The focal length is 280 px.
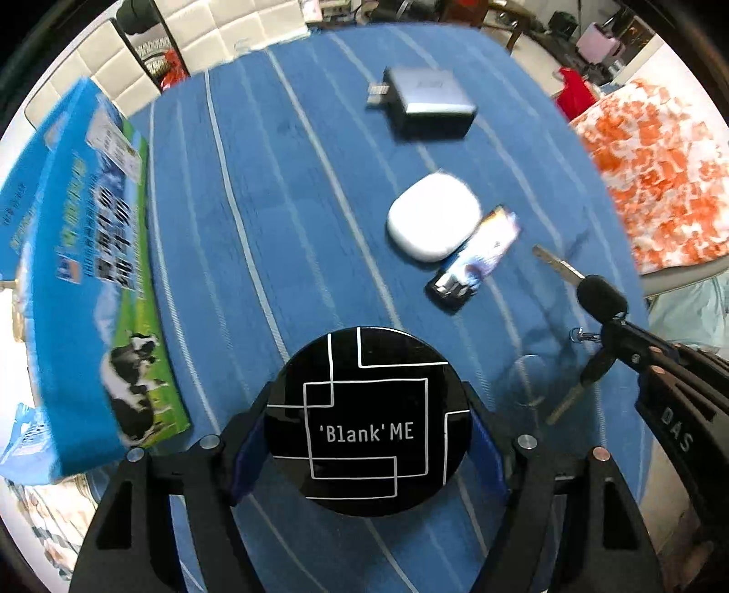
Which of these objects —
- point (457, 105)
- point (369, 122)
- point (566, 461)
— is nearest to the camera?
point (566, 461)

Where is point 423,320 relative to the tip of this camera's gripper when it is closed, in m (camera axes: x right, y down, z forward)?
(0.034, -0.029, 0.030)

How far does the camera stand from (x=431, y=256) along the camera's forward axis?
0.15 metres

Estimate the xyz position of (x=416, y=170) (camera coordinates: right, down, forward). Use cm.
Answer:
(3.3, -9.3, 16.8)

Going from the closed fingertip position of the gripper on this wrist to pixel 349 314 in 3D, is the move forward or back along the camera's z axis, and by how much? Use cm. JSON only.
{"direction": "forward", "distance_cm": 2.8}

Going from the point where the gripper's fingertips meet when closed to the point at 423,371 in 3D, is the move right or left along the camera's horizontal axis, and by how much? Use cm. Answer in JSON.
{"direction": "right", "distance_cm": 2.0}

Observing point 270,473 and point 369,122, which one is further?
point 369,122

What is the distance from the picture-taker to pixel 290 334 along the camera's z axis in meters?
0.16

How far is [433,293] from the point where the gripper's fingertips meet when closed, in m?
0.07

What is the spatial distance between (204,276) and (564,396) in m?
0.26

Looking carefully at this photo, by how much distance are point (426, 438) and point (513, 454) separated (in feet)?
0.10

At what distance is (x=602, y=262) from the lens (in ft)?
0.56

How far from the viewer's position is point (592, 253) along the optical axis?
6.66 inches

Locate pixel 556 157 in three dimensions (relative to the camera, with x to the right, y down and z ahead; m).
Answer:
(0.167, -0.134, 0.176)

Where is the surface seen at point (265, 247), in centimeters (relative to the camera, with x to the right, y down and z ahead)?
(-6.1, -3.9, 16.0)

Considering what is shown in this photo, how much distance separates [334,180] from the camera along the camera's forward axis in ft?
0.54

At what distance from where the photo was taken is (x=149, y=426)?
107 millimetres

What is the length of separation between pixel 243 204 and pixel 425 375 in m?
0.15

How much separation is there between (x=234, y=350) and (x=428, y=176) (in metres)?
0.16

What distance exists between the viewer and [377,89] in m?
0.16

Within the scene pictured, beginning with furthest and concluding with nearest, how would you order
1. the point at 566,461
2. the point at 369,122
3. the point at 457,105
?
the point at 369,122
the point at 457,105
the point at 566,461

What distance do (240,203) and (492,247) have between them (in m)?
0.16

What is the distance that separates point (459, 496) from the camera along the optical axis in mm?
150

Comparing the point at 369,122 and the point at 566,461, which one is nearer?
the point at 566,461

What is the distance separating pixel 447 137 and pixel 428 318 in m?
0.13

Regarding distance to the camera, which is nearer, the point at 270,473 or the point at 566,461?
the point at 566,461

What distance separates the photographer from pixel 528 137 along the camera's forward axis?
6.92 inches
